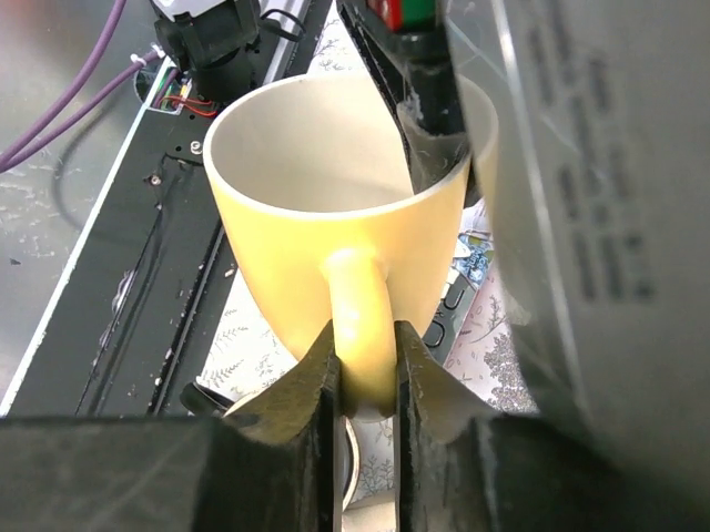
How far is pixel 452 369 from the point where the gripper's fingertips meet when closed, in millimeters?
314

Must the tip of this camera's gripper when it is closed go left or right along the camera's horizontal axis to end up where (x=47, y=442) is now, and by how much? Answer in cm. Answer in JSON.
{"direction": "left", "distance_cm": 2.6}

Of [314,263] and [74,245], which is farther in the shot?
[74,245]

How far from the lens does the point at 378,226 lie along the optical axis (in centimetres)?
12.2

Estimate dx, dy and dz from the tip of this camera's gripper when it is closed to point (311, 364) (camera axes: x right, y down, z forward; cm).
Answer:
(-1.4, 0.1, -4.5)

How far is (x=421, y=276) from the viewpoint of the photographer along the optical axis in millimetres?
140

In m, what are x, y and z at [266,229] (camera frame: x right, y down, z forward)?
(-0.023, -0.009, 0.126)

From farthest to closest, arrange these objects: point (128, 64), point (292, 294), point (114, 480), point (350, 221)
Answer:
point (128, 64)
point (292, 294)
point (350, 221)
point (114, 480)

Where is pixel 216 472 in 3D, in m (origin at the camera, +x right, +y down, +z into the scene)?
(-0.009, 0.014, 0.032)

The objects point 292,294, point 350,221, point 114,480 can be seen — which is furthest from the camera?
point 292,294

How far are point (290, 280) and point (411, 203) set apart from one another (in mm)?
41

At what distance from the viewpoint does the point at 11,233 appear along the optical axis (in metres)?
0.49

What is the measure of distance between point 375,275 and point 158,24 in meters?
0.41

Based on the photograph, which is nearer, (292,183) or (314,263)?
(314,263)

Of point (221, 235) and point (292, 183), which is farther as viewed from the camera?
point (221, 235)

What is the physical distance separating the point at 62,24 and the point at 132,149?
0.20 metres

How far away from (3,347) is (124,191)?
183mm

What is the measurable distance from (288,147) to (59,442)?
0.16 meters

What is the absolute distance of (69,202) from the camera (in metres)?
0.50

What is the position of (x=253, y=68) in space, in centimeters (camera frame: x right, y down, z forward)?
(-11.0, -21.5, 52.7)

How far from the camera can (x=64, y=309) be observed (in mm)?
461

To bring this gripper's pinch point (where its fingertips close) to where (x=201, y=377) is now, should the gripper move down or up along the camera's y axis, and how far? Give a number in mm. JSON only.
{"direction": "down", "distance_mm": 82}

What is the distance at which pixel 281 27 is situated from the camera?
22.25 inches

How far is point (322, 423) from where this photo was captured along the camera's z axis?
7.1 cm

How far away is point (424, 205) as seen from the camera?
12.4 cm

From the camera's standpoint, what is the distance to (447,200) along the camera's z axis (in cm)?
13.1

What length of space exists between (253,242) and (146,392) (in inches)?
14.39
